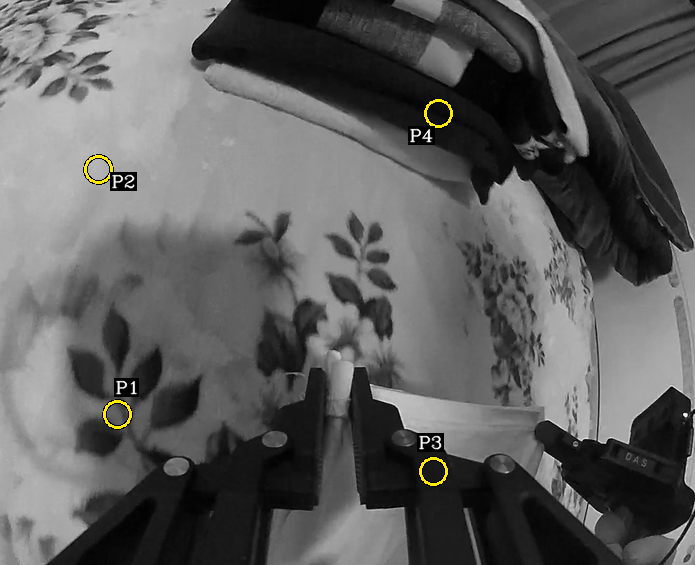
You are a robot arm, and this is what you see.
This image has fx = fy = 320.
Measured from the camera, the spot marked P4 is 20.5 cm away.
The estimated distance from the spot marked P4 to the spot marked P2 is 22.5 cm.
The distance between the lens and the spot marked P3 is 6.0 cm.
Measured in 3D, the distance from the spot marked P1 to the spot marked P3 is 12.9 cm.
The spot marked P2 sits 12.0 cm from the camera.
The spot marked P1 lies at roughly 10.4 cm from the camera.
